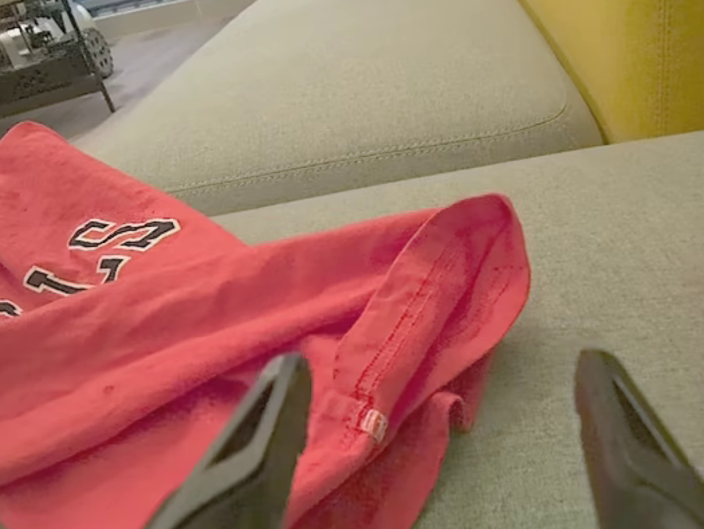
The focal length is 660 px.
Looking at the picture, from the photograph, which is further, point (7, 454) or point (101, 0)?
point (101, 0)

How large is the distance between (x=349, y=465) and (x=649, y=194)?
8.97 inches

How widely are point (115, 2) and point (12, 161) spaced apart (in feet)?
11.754

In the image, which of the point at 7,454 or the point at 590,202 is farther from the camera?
the point at 590,202

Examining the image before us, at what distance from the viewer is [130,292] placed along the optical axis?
9.89 inches

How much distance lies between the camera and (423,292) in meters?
0.213

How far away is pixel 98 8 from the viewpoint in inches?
141.84

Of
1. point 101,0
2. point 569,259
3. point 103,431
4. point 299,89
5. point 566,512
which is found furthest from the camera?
point 101,0

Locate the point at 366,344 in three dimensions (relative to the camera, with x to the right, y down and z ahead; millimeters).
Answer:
(5, 23, 196)

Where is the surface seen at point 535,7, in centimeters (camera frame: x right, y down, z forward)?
(25.0, -34.8, 88.4)

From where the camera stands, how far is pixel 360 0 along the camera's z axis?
39.76 inches

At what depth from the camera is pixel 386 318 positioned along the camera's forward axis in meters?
0.204

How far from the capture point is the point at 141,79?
2.567 m

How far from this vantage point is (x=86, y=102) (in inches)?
95.43

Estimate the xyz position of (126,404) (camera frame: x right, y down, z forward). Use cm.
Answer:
(-7.1, 4.5, 22.4)

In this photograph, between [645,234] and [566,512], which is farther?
[645,234]

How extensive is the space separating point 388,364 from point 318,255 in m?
0.063

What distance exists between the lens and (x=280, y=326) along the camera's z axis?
0.226m

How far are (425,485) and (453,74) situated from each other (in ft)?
1.677

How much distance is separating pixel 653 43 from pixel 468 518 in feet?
1.381

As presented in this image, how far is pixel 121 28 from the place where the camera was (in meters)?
3.435

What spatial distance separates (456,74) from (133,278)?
1.520ft

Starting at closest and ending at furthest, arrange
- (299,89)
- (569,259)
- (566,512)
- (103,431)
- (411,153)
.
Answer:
(566,512) → (103,431) → (569,259) → (411,153) → (299,89)
